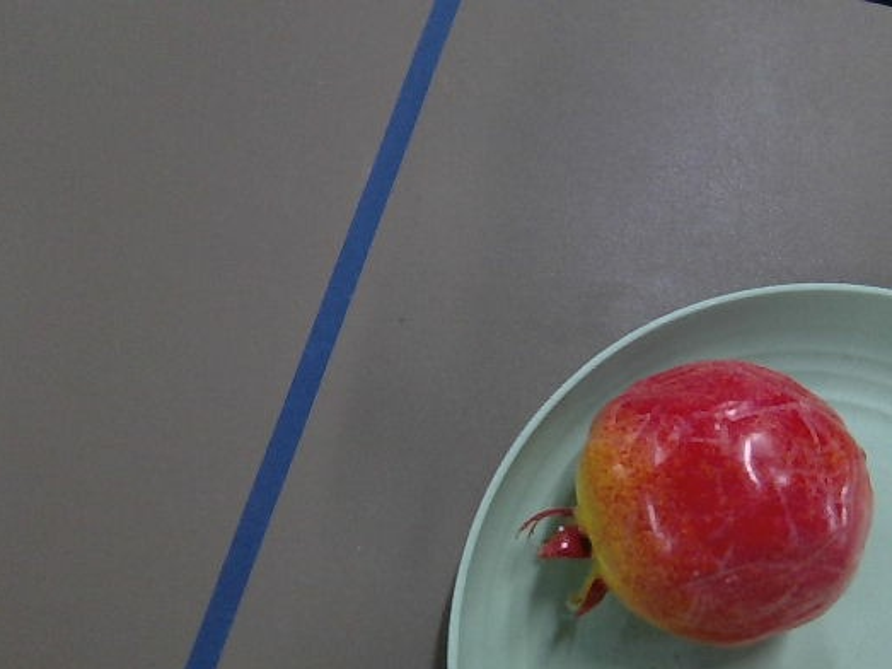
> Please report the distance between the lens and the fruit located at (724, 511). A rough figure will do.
19 cm
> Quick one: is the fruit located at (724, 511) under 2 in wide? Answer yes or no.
no
